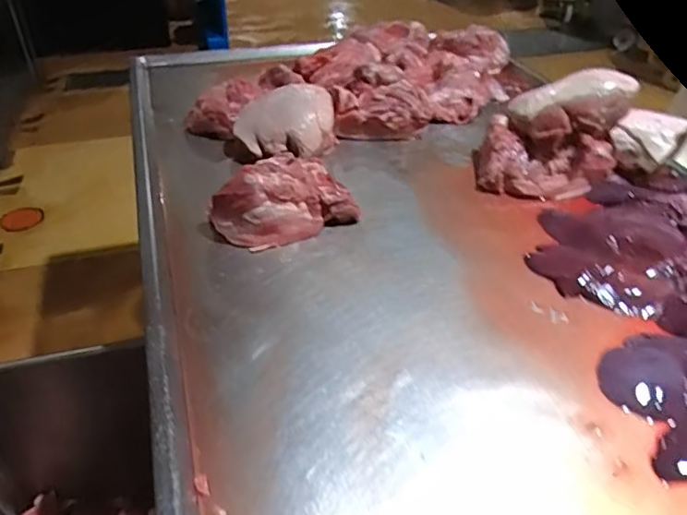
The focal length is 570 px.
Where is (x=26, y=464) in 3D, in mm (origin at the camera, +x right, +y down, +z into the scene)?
(-613, 401, 1102)

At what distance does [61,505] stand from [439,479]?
2.947ft

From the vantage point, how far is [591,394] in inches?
29.81

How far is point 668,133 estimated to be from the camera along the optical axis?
3.654ft

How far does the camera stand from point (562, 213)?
1.082 metres

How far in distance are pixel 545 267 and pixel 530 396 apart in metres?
0.267

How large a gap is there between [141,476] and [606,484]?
95.0 centimetres

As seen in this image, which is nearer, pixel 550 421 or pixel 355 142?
pixel 550 421

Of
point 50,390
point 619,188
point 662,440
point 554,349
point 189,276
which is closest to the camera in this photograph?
point 662,440

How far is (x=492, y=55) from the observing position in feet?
5.154

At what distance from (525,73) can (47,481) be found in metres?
1.586

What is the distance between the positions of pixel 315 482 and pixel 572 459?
1.026ft

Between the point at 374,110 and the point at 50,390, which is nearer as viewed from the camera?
the point at 50,390

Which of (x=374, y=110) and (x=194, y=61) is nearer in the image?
(x=374, y=110)

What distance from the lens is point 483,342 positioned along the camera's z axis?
0.815 metres

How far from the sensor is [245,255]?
96.9 centimetres

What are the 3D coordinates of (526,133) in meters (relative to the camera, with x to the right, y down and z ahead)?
(0.362, -0.245, 1.125)

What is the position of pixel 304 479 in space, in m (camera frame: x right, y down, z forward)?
(-0.045, 0.256, 0.656)

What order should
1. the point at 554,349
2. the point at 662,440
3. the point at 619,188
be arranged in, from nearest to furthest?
the point at 662,440 → the point at 554,349 → the point at 619,188

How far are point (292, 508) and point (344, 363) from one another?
212 mm

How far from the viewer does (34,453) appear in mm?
1098

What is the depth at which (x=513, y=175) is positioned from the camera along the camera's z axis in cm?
111.8

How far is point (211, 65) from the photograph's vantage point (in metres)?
1.568
